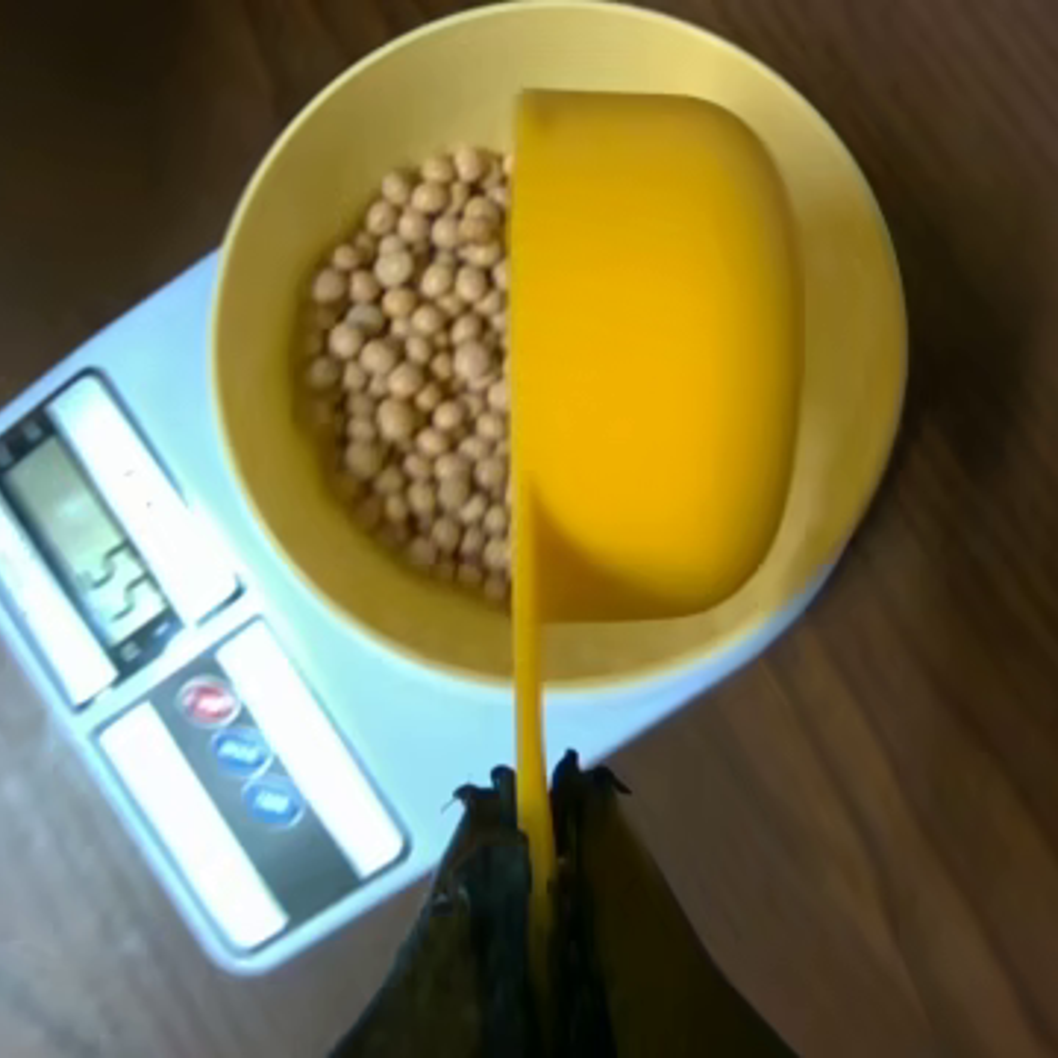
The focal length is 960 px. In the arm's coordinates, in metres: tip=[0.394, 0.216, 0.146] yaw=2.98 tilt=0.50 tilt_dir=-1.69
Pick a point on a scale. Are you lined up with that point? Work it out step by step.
Scale: pixel (277, 745)
Where the gripper would land: (529, 715)
Gap right in the picture ≈ -0.060 m
Gap up in the picture ≈ -0.009 m
Picture right, in the arm's axes = (cos(yaw), sin(yaw)) = (cos(2.98), sin(2.98)) = (-0.987, 0.161)
Picture up, in the arm's axes = (-sin(yaw), cos(yaw)) = (-0.161, -0.987)
Move = gap right · picture right + gap up · picture up = -0.060 · (-0.987, 0.161) + (-0.009) · (-0.161, -0.987) = (0.061, -0.001) m
Target = tip + move = (0.394, 0.216) + (0.061, -0.001) = (0.455, 0.215) m
Distance to move = √(0.061² + (-0.001)²) = 0.061 m
Lined up (within 0.02 m)? 0.061 ≥ 0.02, so no
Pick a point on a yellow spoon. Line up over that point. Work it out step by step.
Yellow spoon: pixel (656, 312)
Where the gripper would land: (529, 715)
Gap right in the picture ≈ 0.015 m
Gap up in the picture ≈ 0.056 m
Picture right, in the arm's axes = (cos(yaw), sin(yaw)) = (cos(2.98), sin(2.98)) = (-0.987, 0.161)
Picture up, in the arm's axes = (-sin(yaw), cos(yaw)) = (-0.161, -0.987)
Move = gap right · picture right + gap up · picture up = 0.015 · (-0.987, 0.161) + 0.056 · (-0.161, -0.987) = (-0.024, -0.053) m
Target = tip + move = (0.394, 0.216) + (-0.024, -0.053) = (0.370, 0.163) m
Distance to move = √((-0.024)² + (-0.053)²) = 0.058 m
Already lined up (within 0.02 m)? 0.058 ≥ 0.02, so no
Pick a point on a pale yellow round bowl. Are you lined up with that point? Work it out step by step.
Pale yellow round bowl: pixel (421, 101)
Where the gripper would land: (529, 715)
Gap right in the picture ≈ -0.019 m
Gap up in the picture ≈ 0.117 m
Picture right, in the arm's axes = (cos(yaw), sin(yaw)) = (cos(2.98), sin(2.98)) = (-0.987, 0.161)
Picture up, in the arm's axes = (-sin(yaw), cos(yaw)) = (-0.161, -0.987)
Move = gap right · picture right + gap up · picture up = -0.019 · (-0.987, 0.161) + 0.117 · (-0.161, -0.987) = (0.000, -0.119) m
Target = tip + move = (0.394, 0.216) + (0.000, -0.119) = (0.394, 0.097) m
Distance to move = √(0.000² + (-0.119)²) = 0.119 m
Lined up (within 0.02 m)? 0.119 ≥ 0.02, so no
